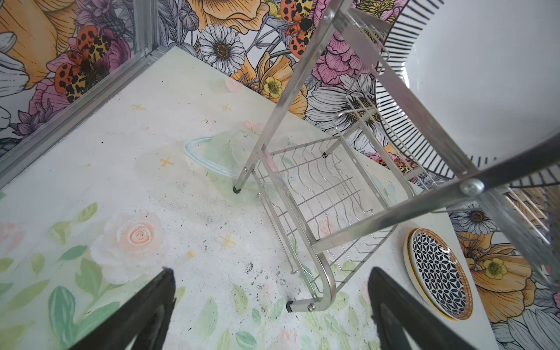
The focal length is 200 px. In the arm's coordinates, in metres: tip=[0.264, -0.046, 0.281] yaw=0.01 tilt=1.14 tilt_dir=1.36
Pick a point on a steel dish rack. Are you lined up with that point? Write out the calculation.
Steel dish rack: at (321, 203)
Going straight down, the gripper lands at: (194, 309)
Offset right in the picture ~ 0.268 m
Offset up in the picture ~ 0.213 m
Picture right, in the arm's axes = (cos(yaw), sin(yaw)) = (cos(0.01), sin(0.01)) = (1.000, 0.010)
Picture up, in the arm's axes = (-sin(yaw), cos(yaw)) = (-0.010, 1.000)
Move = offset right * picture right + offset up * picture up = 0.268 * (1.000, 0.010) + 0.213 * (-0.010, 1.000) = (0.266, 0.216) m
Target = tip + move = (0.264, -0.046) + (0.266, 0.216) = (0.530, 0.170) m
Length of the move = sqrt(0.266**2 + 0.216**2) = 0.343 m
Lined up (within 0.02 m)? 0.343 >= 0.02, so no
